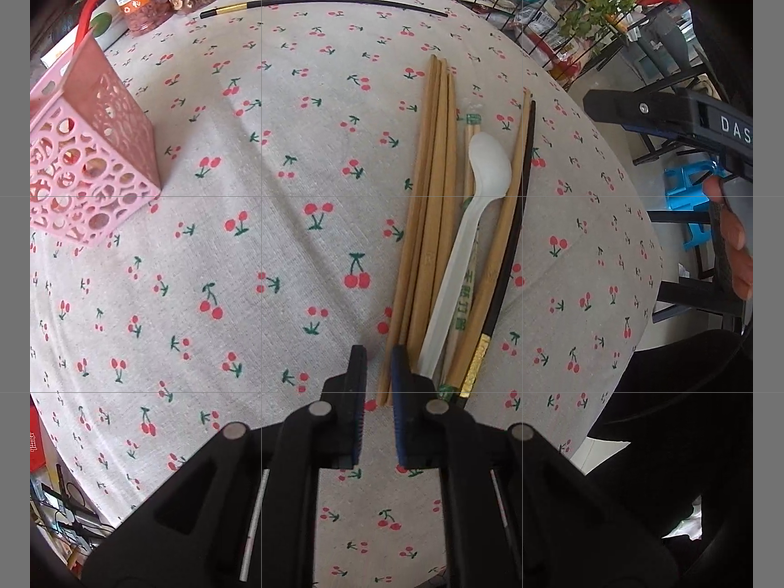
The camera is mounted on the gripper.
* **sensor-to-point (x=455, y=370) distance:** 13 cm
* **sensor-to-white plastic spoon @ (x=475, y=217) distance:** 14 cm
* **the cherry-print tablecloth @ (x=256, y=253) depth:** 12 cm
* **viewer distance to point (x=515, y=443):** 6 cm
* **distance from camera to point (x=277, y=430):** 7 cm
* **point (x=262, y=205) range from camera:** 13 cm
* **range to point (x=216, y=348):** 12 cm
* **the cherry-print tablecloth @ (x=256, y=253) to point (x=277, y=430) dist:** 9 cm
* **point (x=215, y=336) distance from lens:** 12 cm
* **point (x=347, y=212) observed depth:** 13 cm
